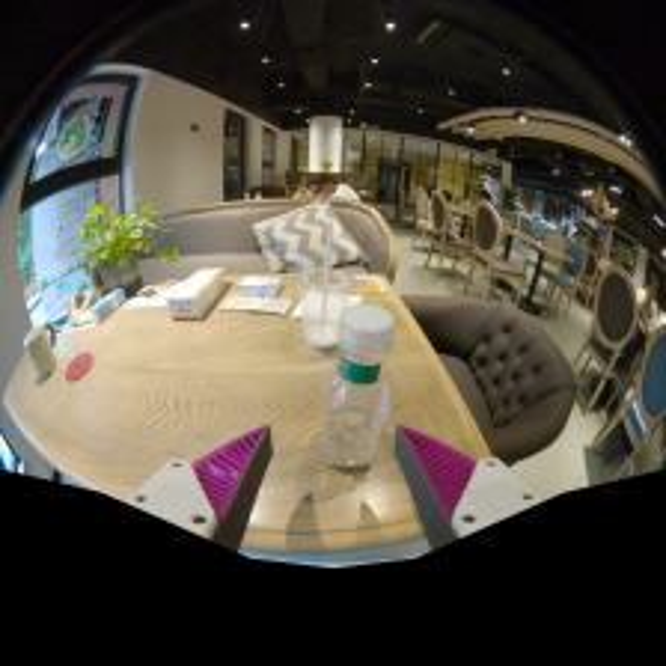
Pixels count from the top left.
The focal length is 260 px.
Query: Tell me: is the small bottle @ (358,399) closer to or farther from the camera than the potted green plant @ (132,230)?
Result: Closer.
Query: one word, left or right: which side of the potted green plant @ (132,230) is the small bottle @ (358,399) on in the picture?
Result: Right.
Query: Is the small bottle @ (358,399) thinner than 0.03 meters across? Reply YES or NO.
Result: NO.
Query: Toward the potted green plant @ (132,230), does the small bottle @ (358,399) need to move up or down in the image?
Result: Up.
